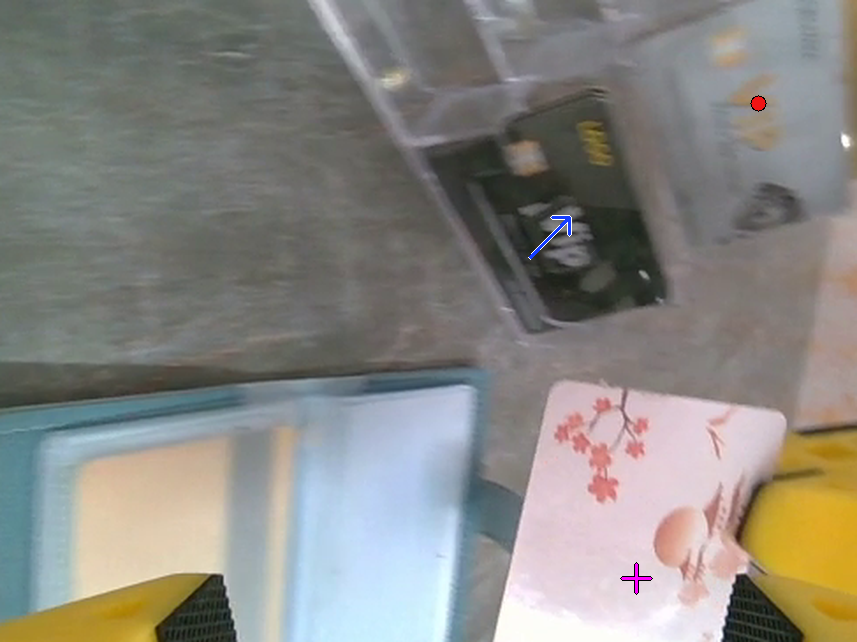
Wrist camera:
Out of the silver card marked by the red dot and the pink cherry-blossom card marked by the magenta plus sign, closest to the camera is the pink cherry-blossom card.
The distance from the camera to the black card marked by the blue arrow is 8.6 in.
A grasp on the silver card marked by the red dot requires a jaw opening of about 2.2 in.
